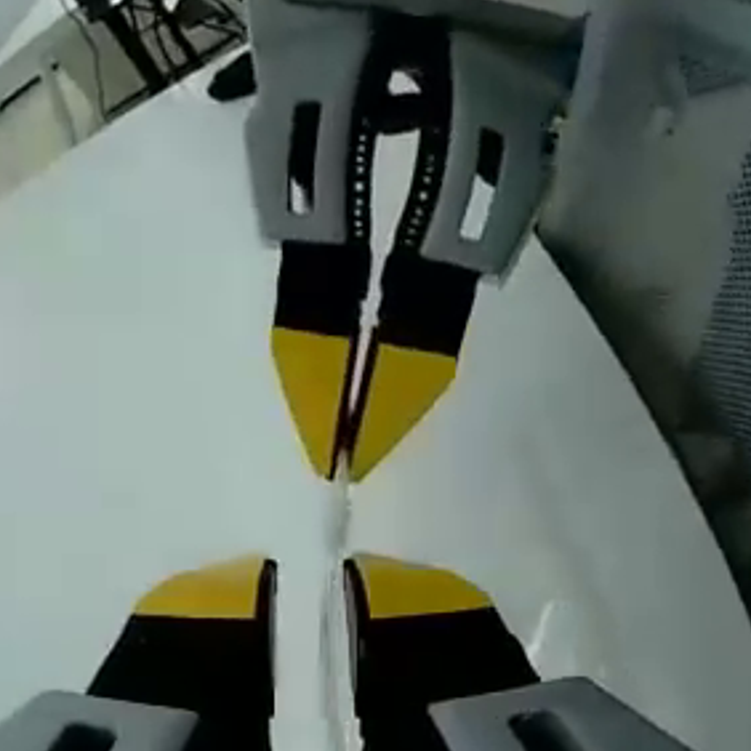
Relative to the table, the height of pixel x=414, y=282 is 0.164 m.
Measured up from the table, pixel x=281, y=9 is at 0.225 m.
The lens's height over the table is 0.270 m.
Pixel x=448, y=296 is 0.159 m above the table.
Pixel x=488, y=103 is 0.192 m above the table.
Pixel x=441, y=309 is 0.157 m above the table.
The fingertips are 0.155 m off the table.
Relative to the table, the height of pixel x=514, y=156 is 0.180 m.
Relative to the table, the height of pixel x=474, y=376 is 0.000 m.
